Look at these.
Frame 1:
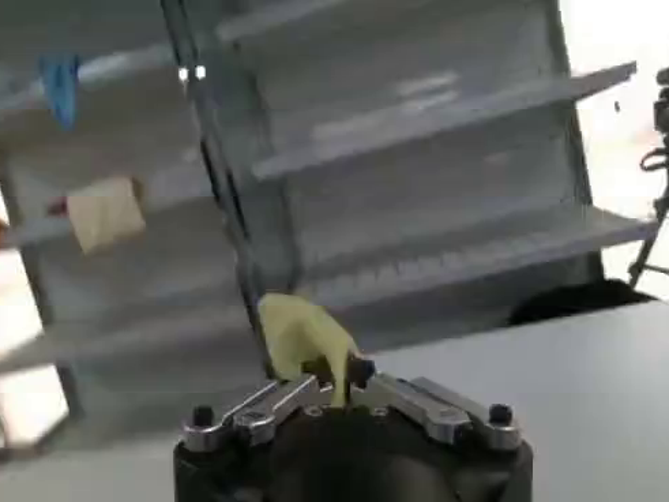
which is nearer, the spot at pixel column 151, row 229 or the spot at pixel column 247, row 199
The spot at pixel column 247, row 199.
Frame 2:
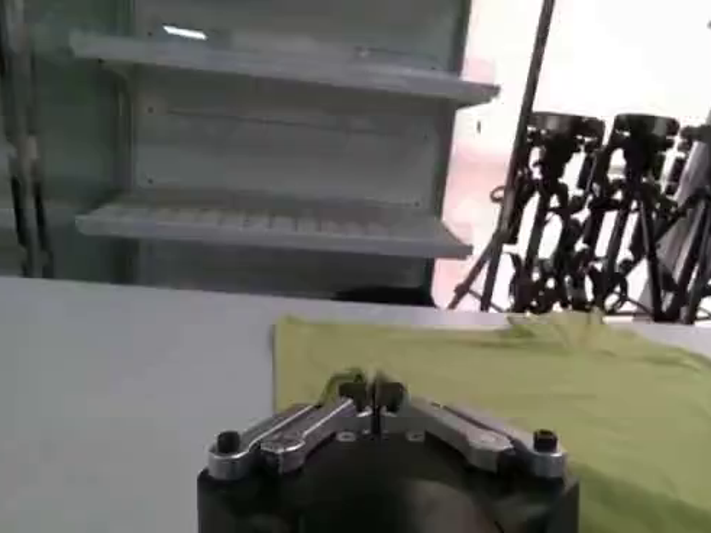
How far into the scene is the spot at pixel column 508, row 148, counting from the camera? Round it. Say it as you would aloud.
One hundred forty-nine centimetres.
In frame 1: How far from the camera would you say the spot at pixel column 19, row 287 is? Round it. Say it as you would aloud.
One hundred seventy-nine centimetres.
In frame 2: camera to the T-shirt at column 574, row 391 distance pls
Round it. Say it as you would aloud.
Forty-six centimetres.
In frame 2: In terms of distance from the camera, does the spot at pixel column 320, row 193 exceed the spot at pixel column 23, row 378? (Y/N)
Y.
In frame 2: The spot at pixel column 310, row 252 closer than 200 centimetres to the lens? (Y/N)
Y.
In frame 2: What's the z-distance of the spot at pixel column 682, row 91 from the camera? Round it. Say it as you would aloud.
One hundred seventy-two centimetres.
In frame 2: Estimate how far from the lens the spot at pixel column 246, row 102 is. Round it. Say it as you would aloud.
One hundred thirty-two centimetres.
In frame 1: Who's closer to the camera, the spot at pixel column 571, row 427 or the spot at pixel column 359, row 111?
The spot at pixel column 571, row 427.
